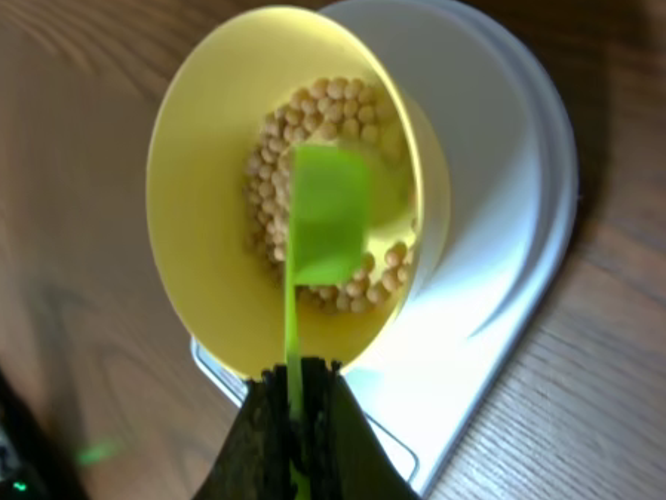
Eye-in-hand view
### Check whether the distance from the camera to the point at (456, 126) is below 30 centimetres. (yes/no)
Yes.

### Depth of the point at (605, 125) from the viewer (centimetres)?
Around 17.1 centimetres.

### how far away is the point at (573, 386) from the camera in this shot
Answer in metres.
Roughly 0.185 metres from the viewpoint.

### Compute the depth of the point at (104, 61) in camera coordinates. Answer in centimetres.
Roughly 34.6 centimetres.

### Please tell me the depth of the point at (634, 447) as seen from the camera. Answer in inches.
It's about 6.9 inches away.

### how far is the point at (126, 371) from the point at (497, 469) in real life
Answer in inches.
About 11.1 inches.

